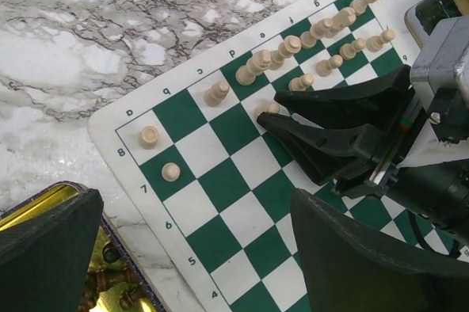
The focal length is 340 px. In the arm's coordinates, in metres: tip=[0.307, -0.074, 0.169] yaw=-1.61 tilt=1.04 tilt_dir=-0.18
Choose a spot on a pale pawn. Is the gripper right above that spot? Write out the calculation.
Pale pawn: at (291, 45)
Where the gripper would land: (162, 200)
Gap right in the picture ≈ 0.101 m
Gap up in the picture ≈ 0.128 m
Picture right, in the arm's axes = (cos(yaw), sin(yaw)) = (cos(-1.61), sin(-1.61)) = (-0.039, -0.999)
Picture up, in the arm's axes = (-sin(yaw), cos(yaw)) = (0.999, -0.039)
Move = gap right · picture right + gap up · picture up = 0.101 · (-0.039, -0.999) + 0.128 · (0.999, -0.039) = (0.124, -0.106) m
New position = tip + move = (0.307, -0.074) + (0.124, -0.106) = (0.431, -0.180) m
Length of the move = √(0.124² + (-0.106)²) = 0.163 m
Lined up (within 0.02 m)? 0.163 ≥ 0.02, so no
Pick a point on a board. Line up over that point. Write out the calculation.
Board: at (216, 215)
Where the gripper would land: (162, 200)
Gap right in the picture ≈ 0.048 m
Gap up in the picture ≈ -0.013 m
Picture right, in the arm's axes = (cos(yaw), sin(yaw)) = (cos(-1.61), sin(-1.61)) = (-0.039, -0.999)
Picture up, in the arm's axes = (-sin(yaw), cos(yaw)) = (0.999, -0.039)
Move = gap right · picture right + gap up · picture up = 0.048 · (-0.039, -0.999) + (-0.013) · (0.999, -0.039) = (-0.015, -0.047) m
New position = tip + move = (0.307, -0.074) + (-0.015, -0.047) = (0.292, -0.121) m
Length of the move = √((-0.015)² + (-0.047)²) = 0.049 m
Lined up to begin with (within 0.02 m)? 0.049 ≥ 0.02, so no
